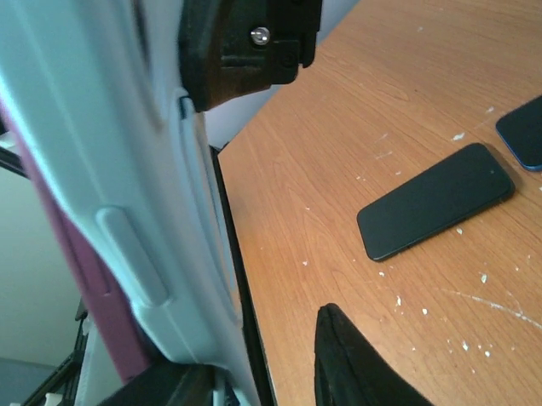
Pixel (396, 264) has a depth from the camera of 333 mm.
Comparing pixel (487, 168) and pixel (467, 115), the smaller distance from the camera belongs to pixel (487, 168).
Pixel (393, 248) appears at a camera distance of 335 mm.
